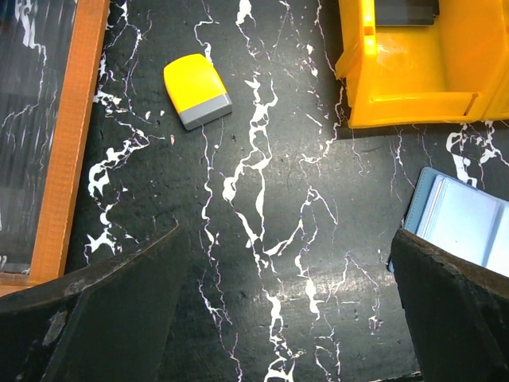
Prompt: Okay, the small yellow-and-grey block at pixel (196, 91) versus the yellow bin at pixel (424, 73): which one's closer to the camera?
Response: The small yellow-and-grey block.

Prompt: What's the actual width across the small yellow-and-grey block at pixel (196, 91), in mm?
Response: 42 millimeters.

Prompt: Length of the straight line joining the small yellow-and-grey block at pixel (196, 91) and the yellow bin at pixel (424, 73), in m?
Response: 0.212 meters.

